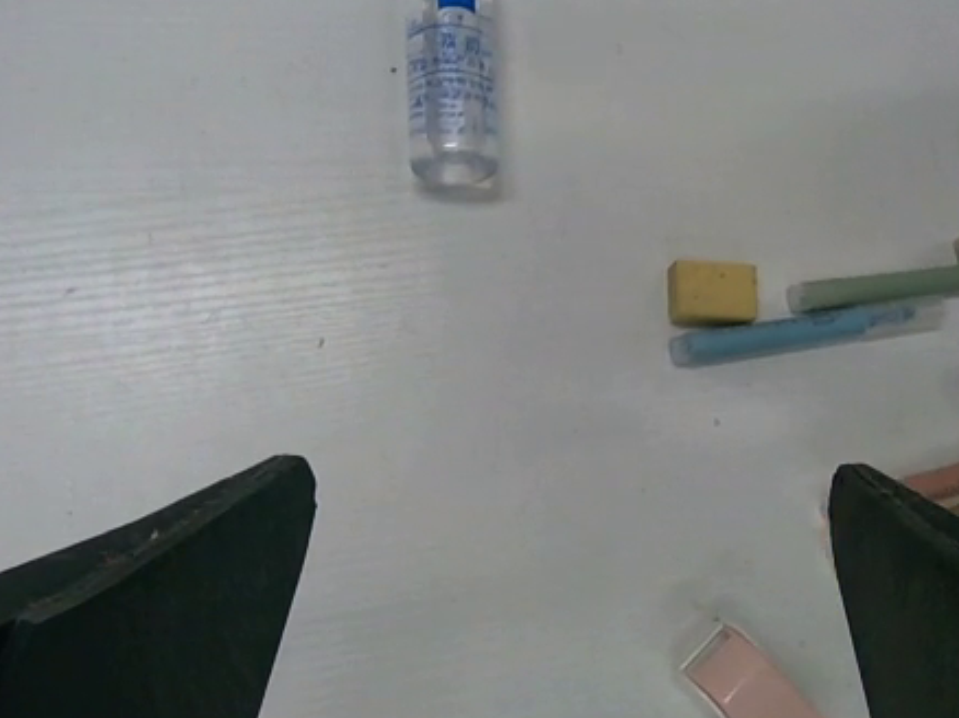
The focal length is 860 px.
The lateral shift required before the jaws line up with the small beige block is 1.9 inches right.
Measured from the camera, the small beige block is 12.8 inches away.
